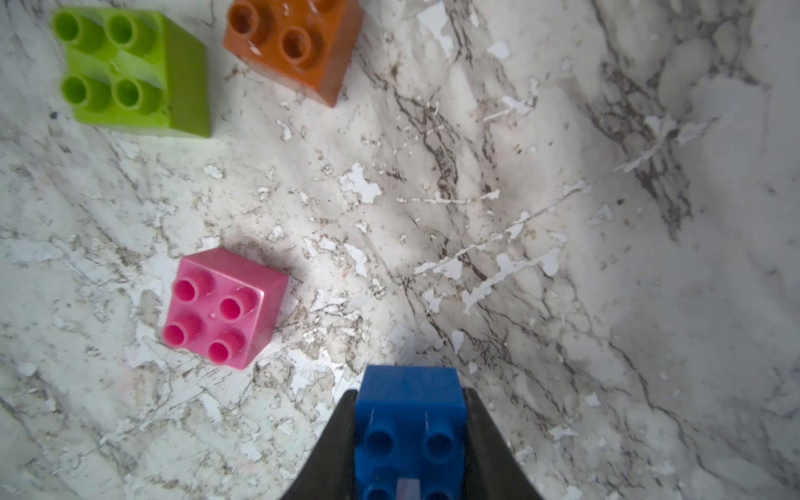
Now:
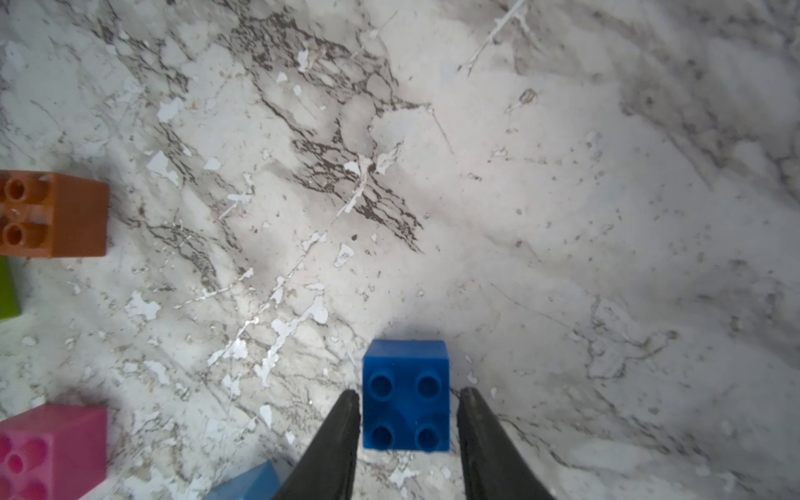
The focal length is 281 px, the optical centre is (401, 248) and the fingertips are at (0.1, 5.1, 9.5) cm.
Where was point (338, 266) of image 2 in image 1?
[589, 225]
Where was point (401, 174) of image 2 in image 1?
[699, 153]
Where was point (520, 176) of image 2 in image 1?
out of view
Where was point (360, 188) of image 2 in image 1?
[650, 150]
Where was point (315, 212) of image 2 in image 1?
[592, 157]
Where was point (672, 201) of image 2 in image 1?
out of view
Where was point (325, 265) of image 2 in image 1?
[578, 218]
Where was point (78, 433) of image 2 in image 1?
[273, 295]
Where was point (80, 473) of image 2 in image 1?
[262, 333]
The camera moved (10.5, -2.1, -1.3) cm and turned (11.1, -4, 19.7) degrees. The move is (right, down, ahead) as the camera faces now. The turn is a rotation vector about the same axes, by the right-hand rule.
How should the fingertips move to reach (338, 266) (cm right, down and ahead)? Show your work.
Same point in image 1: (589, 225)
Lens distortion: small
Corrected for the turn = (589, 225) rotated by (-11.1, 4, -19.7) degrees = (604, 211)
Disparity in x = 604 - 338 = 266 px
Pixels from centre = 604 - 401 = 203 px
Depth = (focal length · move right - pixels from centre · move ahead) / disparity = (281 · 10.5 - 203 · (-1.3)) / 266 = (2950.5 - (-263.9)) / 266 = 3214.4 / 266 = 12.1 cm
Right of the camera = (x - centre x) · depth / focal length = (338 - 401) · 12.1 / 281 = -2.7 cm
Down from the camera = (y - centre y) · depth / focal length = (266 - 248) · 12.1 / 281 = 0.8 cm
From the fingertips = (right, down, depth) - fingertips = (-2.7, 0.8, 12.1) - (0.1, 5.1, 9.5) = (-2.8, -4.3, 2.6) cm
Between the fingers? no
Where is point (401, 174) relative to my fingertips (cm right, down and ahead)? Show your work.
Same point in image 1: (699, 153)
Lens distortion: small
Corrected for the turn = (699, 153) rotated by (-11.1, 4, -19.7) degrees = (675, 110)
Disparity in x = 675 - 401 = 274 px
Pixels from centre = 675 - 401 = 274 px
Depth = (focal length · move right - pixels from centre · move ahead) / disparity = (281 · 10.5 - 274 · (-1.3)) / 274 = (2950.5 - (-356.2)) / 274 = 3306.7 / 274 = 12.1 cm
Right of the camera ≈ 0.0 cm
Down from the camera ≈ -3.0 cm
From the fingertips = (right, down, depth) - fingertips = (0.0, -3.0, 12.1) - (0.1, 5.1, 9.5) = (-0.1, -8.1, 2.6) cm
Between the fingers? no
